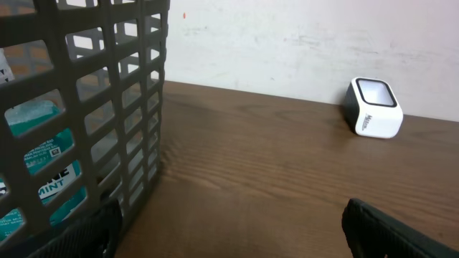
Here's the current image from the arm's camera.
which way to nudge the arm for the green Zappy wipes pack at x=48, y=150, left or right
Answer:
Left.
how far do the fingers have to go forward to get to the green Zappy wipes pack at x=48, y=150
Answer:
71 millimetres.
